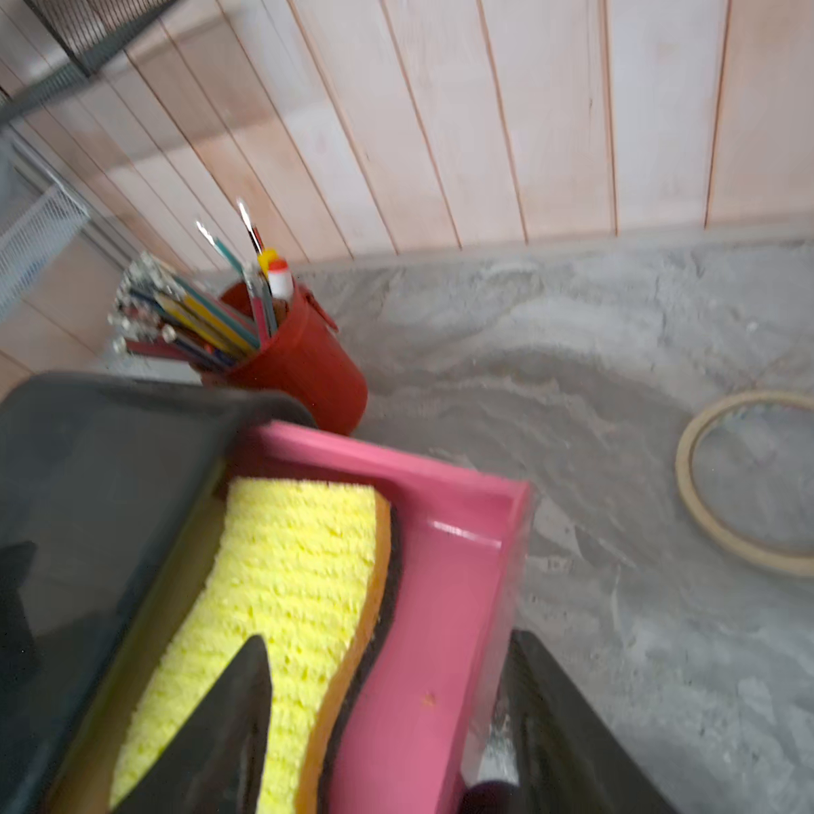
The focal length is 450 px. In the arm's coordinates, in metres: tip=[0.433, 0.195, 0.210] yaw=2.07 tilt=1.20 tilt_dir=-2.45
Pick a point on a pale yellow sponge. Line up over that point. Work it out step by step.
Pale yellow sponge: at (295, 580)
Going straight down, the gripper lands at: (556, 748)
Offset right in the picture ≈ -0.055 m
Offset up in the picture ≈ 0.033 m
Picture right, in the arm's axes = (cos(yaw), sin(yaw)) = (cos(2.07), sin(2.07)) = (-0.479, 0.878)
Picture up, in the arm's axes = (-sin(yaw), cos(yaw)) = (-0.878, -0.479)
Move = offset right * picture right + offset up * picture up = -0.055 * (-0.479, 0.878) + 0.033 * (-0.878, -0.479) = (-0.003, -0.064) m
New position = tip + move = (0.433, 0.195) + (-0.003, -0.064) = (0.430, 0.131) m
Length of the move = sqrt((-0.003)^2 + (-0.064)^2) = 0.064 m
Lined up before moving (within 0.02 m)? 0.064 >= 0.02, so no
